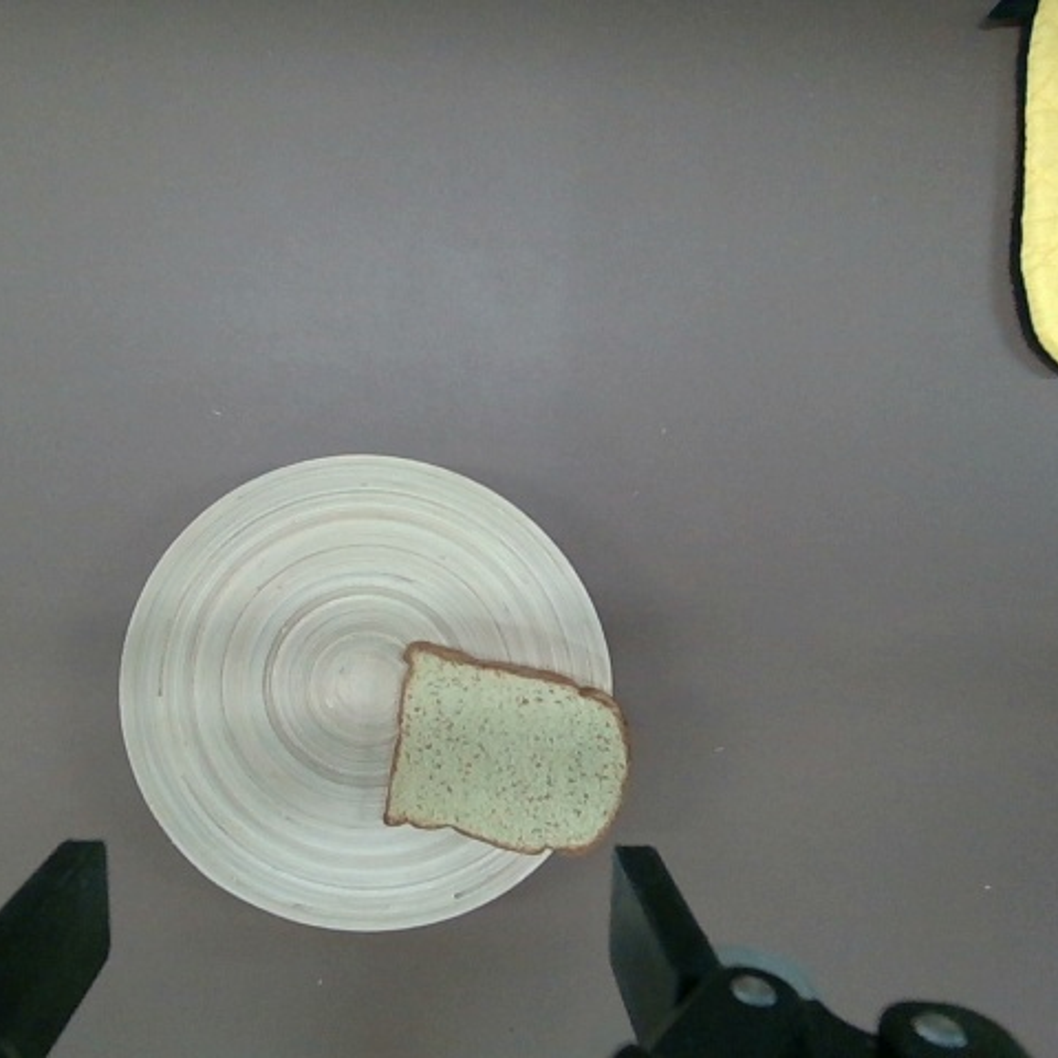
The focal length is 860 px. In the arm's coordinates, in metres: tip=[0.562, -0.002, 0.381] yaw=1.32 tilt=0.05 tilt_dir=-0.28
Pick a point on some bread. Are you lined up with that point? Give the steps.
Bread: pixel (510, 750)
Where the gripper would land: (401, 556)
Offset right in the image ≈ 0.065 m
Offset up in the image ≈ -0.116 m
Image right, in the arm's axes = (cos(yaw), sin(yaw)) = (cos(1.32), sin(1.32)) = (0.248, 0.969)
Image up, in the arm's axes = (-sin(yaw), cos(yaw)) = (-0.969, 0.248)
Move = offset right · image right + offset up · image up = 0.065 · (0.248, 0.969) + (-0.116) · (-0.969, 0.248) = (0.129, 0.034) m
New position = tip + move = (0.562, -0.002) + (0.129, 0.034) = (0.691, 0.032) m
Length of the move = √(0.129² + 0.034²) = 0.133 m
Lined up (within 0.02 m)? 0.133 ≥ 0.02, so no
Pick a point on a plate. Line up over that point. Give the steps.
Plate: pixel (274, 618)
Where the gripper would land: (401, 556)
Offset right in the image ≈ -0.081 m
Offset up in the image ≈ -0.038 m
Image right, in the arm's axes = (cos(yaw), sin(yaw)) = (cos(1.32), sin(1.32)) = (0.248, 0.969)
Image up, in the arm's axes = (-sin(yaw), cos(yaw)) = (-0.969, 0.248)
Move = offset right · image right + offset up · image up = -0.081 · (0.248, 0.969) + (-0.038) · (-0.969, 0.248) = (0.017, -0.088) m
New position = tip + move = (0.562, -0.002) + (0.017, -0.088) = (0.579, -0.090) m
Length of the move = √(0.017² + (-0.088)²) = 0.090 m
Lined up before the move (within 0.02 m)? 0.090 ≥ 0.02, so no
